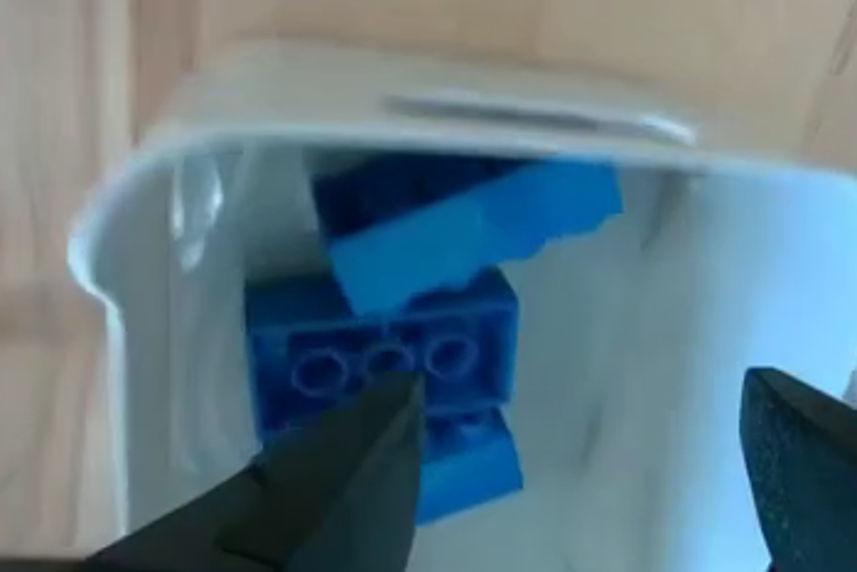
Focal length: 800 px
**In the image, which direction should the blue block seen at x=325, y=349 be nudged to increase its distance from the blue brick seen at x=472, y=472, left or right?**
Left

**Would pushing the blue block seen at x=325, y=349 toward the blue brick seen at x=472, y=472 send it rightward in this image?**
Yes

